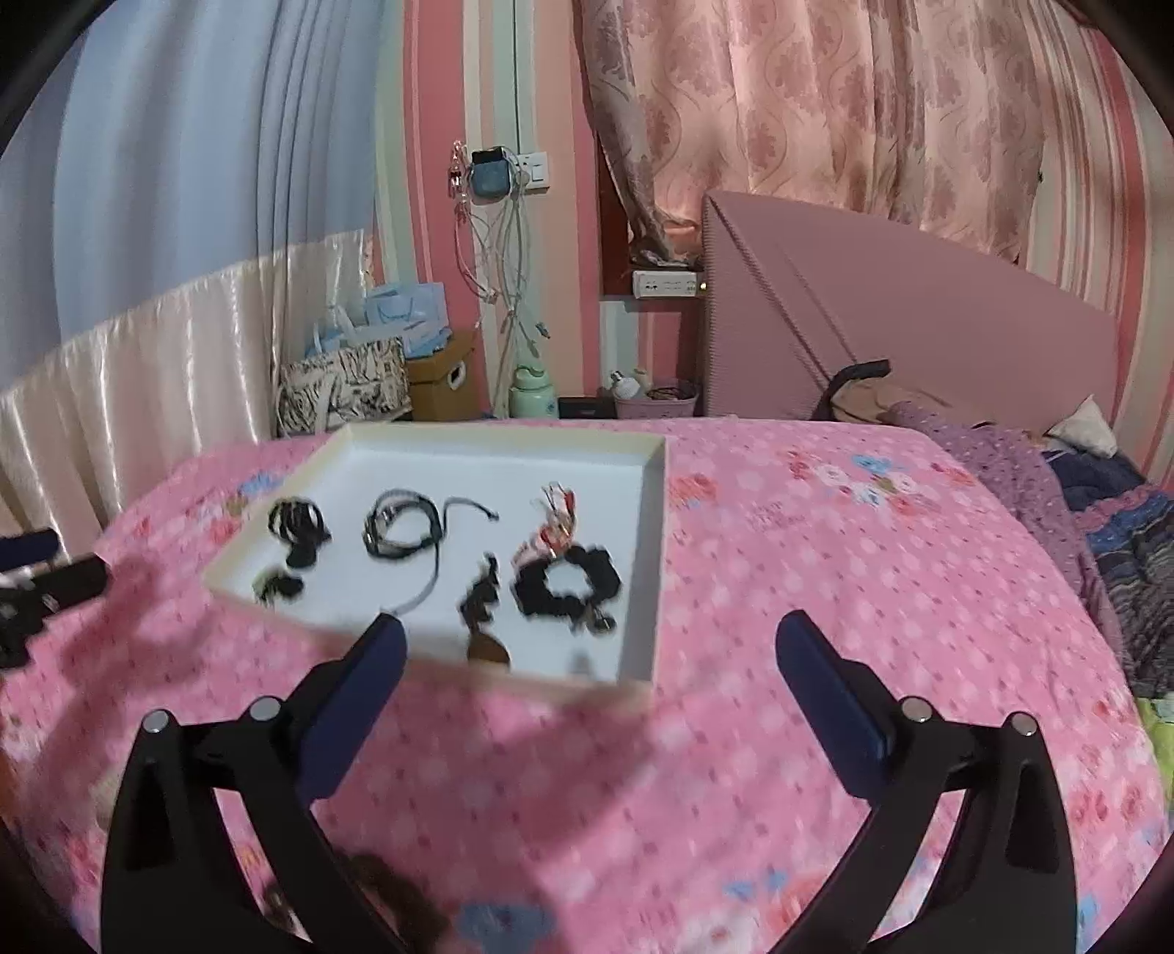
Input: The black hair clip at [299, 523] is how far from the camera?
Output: 0.296 meters.
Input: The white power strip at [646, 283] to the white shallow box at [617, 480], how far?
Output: 0.719 meters.
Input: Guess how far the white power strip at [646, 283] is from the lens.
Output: 0.943 meters.
